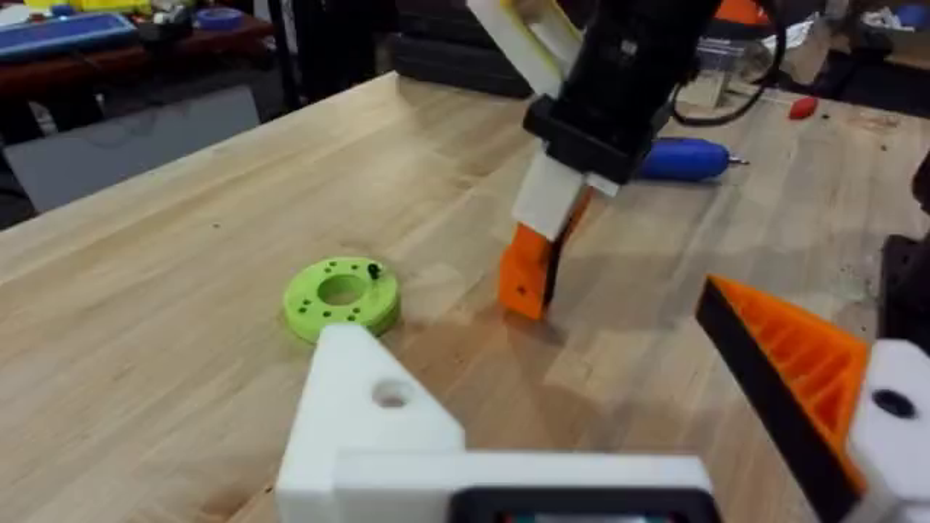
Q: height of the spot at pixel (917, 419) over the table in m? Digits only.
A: 0.223
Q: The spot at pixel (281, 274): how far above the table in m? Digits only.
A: 0.000
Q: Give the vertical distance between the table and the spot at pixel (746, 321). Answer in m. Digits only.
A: 0.213
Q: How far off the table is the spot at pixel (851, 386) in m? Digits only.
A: 0.221
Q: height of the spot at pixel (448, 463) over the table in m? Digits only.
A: 0.226
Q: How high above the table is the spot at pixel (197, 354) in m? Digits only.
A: 0.000
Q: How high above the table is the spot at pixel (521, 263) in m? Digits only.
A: 0.051
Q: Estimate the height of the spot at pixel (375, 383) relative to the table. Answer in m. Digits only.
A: 0.219
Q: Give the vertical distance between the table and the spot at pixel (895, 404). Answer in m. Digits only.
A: 0.221
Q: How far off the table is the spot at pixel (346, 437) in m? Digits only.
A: 0.222
